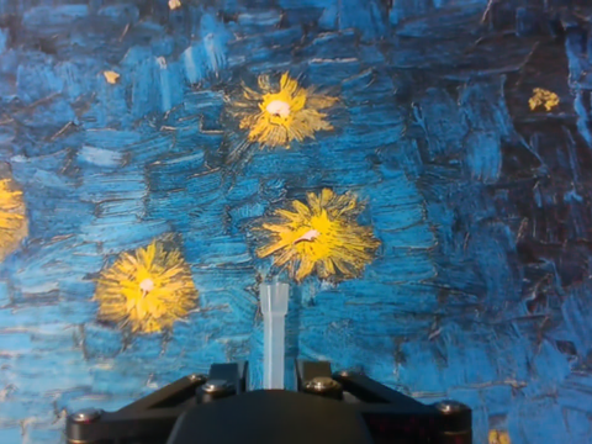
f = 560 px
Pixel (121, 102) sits 29.2 centimeters from the camera.
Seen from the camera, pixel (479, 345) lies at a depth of 29.8 centimeters.
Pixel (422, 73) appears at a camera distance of 29.8 centimeters.
